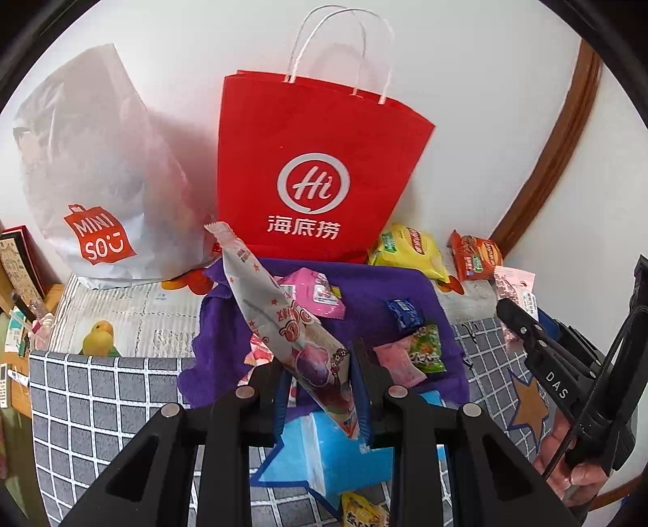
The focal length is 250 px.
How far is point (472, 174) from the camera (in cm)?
42.4
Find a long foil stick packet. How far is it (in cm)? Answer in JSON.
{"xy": [311, 354], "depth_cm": 9.7}
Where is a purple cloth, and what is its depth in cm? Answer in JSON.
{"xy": [221, 344], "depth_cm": 25.7}
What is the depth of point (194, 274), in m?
0.337
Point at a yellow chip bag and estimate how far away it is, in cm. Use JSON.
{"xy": [403, 246], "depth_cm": 42.8}
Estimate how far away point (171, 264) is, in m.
0.293
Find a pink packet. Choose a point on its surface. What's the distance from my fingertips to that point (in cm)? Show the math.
Where the fingertips would meet: at (319, 347), depth: about 13.1 cm
Pink packet: at (309, 288), depth: about 28.3 cm
Forward = object depth - fingertip depth = 28.3 - 13.1 = 15.2 cm
Right of the fingertips: about -1.2 cm
Down from the fingertips: about -2.8 cm
Total distance = sqrt(forward^2 + right^2 + down^2) = sqrt(15.2^2 + (-1.2)^2 + (-2.8)^2) = 15.5 cm
